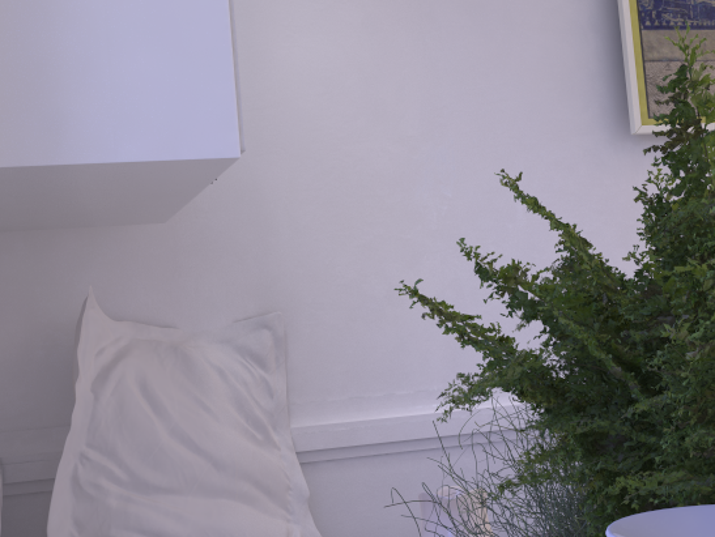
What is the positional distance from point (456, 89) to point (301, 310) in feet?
2.14

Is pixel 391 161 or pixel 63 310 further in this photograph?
pixel 391 161

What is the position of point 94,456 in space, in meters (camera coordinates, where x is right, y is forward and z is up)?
(-0.51, 2.22, -0.36)

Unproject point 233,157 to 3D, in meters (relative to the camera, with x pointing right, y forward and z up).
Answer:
(-0.18, 1.63, 0.16)

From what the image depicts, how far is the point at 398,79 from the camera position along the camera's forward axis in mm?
2724

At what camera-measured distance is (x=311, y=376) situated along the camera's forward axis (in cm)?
261

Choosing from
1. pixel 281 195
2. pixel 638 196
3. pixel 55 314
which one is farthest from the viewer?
pixel 281 195

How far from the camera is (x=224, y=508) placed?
2297 mm

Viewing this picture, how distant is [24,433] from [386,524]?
2.72 feet

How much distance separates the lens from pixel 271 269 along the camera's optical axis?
260 cm

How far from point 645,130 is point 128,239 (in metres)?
1.26

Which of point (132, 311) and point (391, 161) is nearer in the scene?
point (132, 311)

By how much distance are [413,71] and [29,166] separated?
1.36 metres

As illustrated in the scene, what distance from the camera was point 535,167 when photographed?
2.81 m

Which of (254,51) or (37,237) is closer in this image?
(37,237)

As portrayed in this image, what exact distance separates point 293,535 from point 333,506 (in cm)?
17

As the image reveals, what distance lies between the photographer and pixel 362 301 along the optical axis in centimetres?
266

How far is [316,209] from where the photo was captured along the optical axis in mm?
2641

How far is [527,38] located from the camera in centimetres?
283

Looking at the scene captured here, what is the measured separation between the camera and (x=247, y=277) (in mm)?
2584

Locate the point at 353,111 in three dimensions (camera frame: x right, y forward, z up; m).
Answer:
(-0.01, 2.69, 0.36)

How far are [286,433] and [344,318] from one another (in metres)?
0.29

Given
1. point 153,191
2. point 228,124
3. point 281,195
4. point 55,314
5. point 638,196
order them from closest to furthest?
1. point 638,196
2. point 228,124
3. point 153,191
4. point 55,314
5. point 281,195
